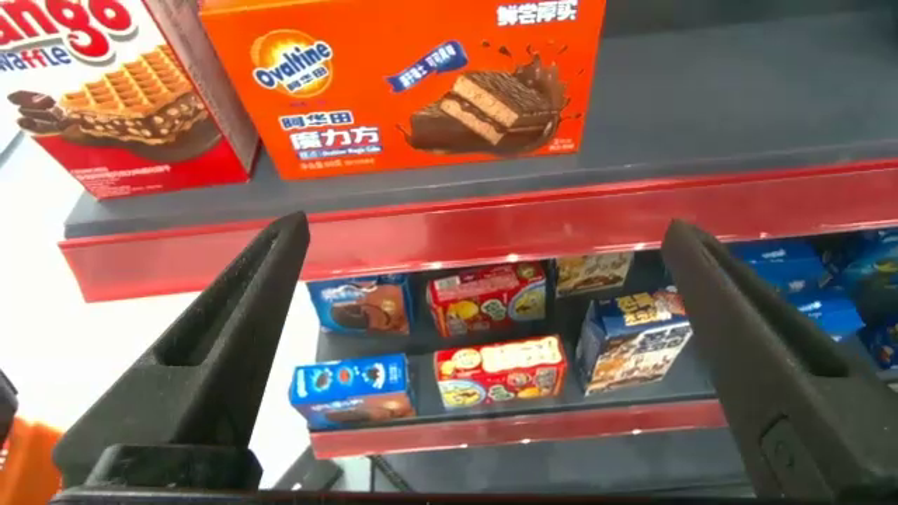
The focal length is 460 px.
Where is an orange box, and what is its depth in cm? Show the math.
Location: (385, 84)
Edges: (237, 89), (590, 89)
Size in the image = 590 - 237 = 353 px
Physical size ≈ 17.2 cm
Distance from the camera = focal length × physical size / size in the image = 460 × 17.2 / 353 = 22.4 cm
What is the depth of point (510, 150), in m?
0.257
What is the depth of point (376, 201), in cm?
26.4
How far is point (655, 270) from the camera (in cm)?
64.6
